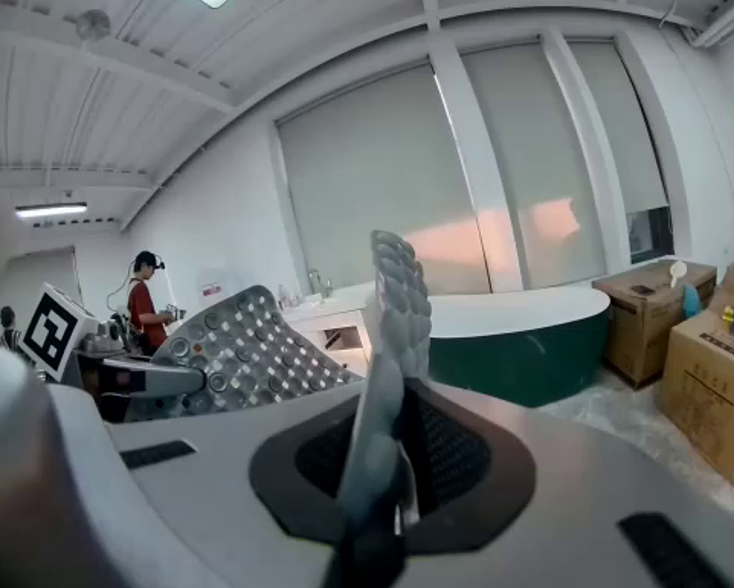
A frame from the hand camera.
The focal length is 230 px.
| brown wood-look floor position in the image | Brown wood-look floor not visible. |
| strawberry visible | N. |
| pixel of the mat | (249, 358) |
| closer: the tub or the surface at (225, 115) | The tub. |
